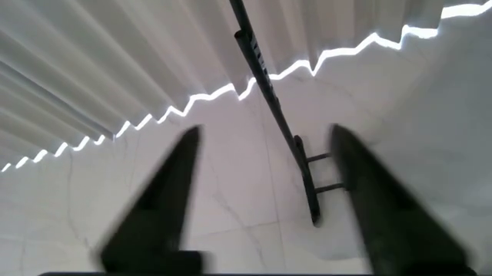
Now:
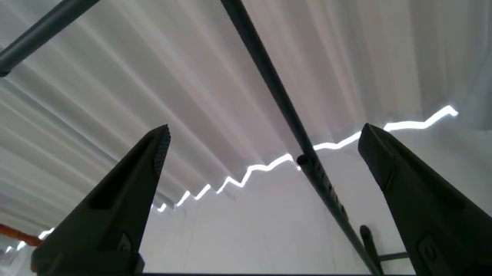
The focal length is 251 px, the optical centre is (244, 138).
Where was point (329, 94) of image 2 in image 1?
[272, 15]
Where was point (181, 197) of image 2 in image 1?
[120, 128]
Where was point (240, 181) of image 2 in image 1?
[182, 110]
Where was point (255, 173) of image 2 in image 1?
[198, 103]
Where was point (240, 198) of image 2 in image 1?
[183, 126]
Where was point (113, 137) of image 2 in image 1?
[28, 55]
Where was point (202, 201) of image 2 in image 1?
[143, 131]
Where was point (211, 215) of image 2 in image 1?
[155, 143]
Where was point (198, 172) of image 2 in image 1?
[139, 102]
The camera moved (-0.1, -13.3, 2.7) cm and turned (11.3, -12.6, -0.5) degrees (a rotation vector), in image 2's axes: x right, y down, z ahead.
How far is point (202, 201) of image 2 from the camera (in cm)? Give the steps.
Same point in image 1: (143, 131)
Lens distortion: small
Without the rotation = (143, 131) rotated by (-11.3, 12.6, 0.5) degrees = (202, 179)
Parallax in y = 179 − 201 = -22 px
Pixels from centre = 179 − 138 = 41 px
Depth = (focal length × move down − pixels from centre × move ahead) ÷ parallax = (251 × (-13.3) − 41 × 2.7) ÷ (-22) = (-3338.3 − 110.7) ÷ (-22) = -3449 ÷ (-22) = 156.8 cm
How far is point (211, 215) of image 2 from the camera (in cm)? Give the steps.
Same point in image 1: (155, 143)
Lens distortion: small
Without the rotation = (155, 143) rotated by (-11.3, 12.6, 0.5) degrees = (212, 191)
Parallax in y = 191 − 215 = -24 px
Pixels from centre = 191 − 138 = 53 px
Depth = (focal length × move down − pixels from centre × move ahead) ÷ parallax = (251 × (-13.3) − 53 × 2.7) ÷ (-24) = (-3338.3 − 143.1) ÷ (-24) = -3481.4 ÷ (-24) = 145.1 cm
